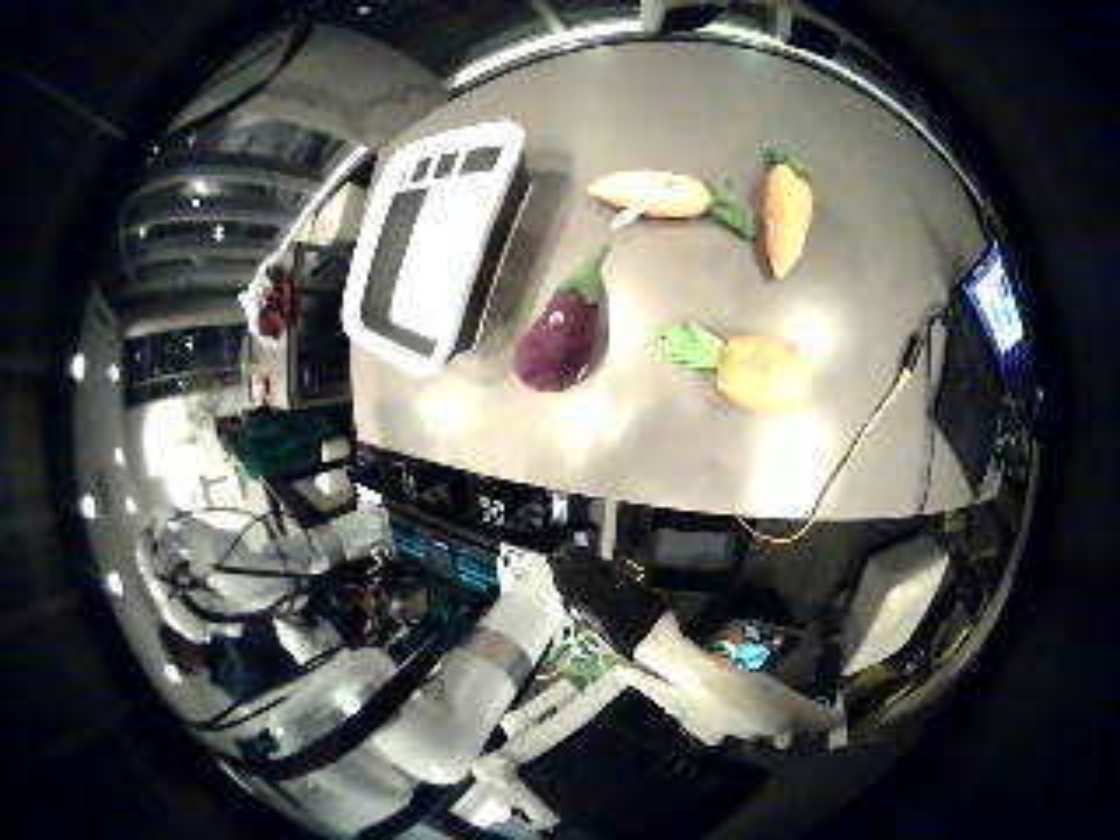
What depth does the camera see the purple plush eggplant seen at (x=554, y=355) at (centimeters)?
Roughly 29.6 cm.
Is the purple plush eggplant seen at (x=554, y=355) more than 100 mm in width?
no
